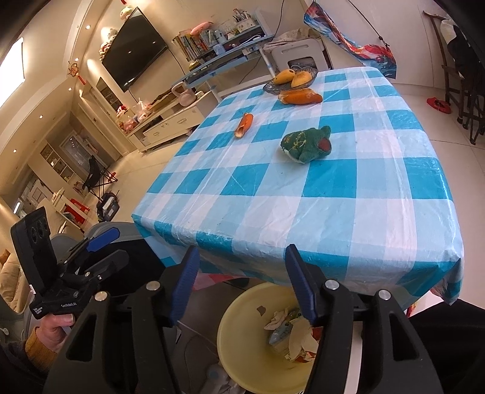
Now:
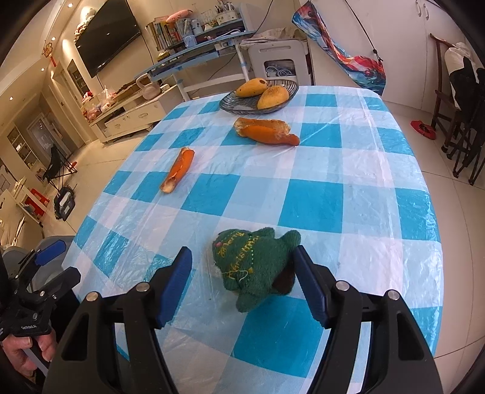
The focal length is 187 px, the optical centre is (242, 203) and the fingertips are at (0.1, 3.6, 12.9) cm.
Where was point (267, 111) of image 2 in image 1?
[298, 87]
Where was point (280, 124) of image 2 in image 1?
[309, 90]
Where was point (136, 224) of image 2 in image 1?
[216, 159]
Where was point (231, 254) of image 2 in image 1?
[293, 139]
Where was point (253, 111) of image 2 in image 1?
[289, 89]
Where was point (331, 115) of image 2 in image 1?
[342, 85]
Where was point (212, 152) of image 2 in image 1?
[266, 115]
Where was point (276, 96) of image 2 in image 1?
[303, 77]
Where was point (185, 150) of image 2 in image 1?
[247, 114]
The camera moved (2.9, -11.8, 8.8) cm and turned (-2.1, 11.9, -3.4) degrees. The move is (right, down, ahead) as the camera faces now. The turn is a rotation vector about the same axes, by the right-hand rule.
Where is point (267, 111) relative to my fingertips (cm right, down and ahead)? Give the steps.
Same point in image 1: (298, 87)
Lens distortion: too large to triangulate
Estimated depth ≈ 27.6 cm
Right of the camera ≈ 4.0 cm
Down from the camera ≈ -15.0 cm
Offset = (right, down, depth) − fingertips = (4.0, -15.0, 27.6) − (0.1, 3.6, 12.9) = (3.9, -18.6, 14.7) cm
Between the fingers? no
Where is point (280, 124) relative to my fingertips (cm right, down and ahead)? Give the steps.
Same point in image 1: (309, 90)
Lens distortion: too large to triangulate
Estimated depth ≈ 21.1 cm
Right of the camera ≈ 4.7 cm
Down from the camera ≈ -9.7 cm
Offset = (right, down, depth) − fingertips = (4.7, -9.7, 21.1) − (0.1, 3.6, 12.9) = (4.6, -13.3, 8.2) cm
Between the fingers? no
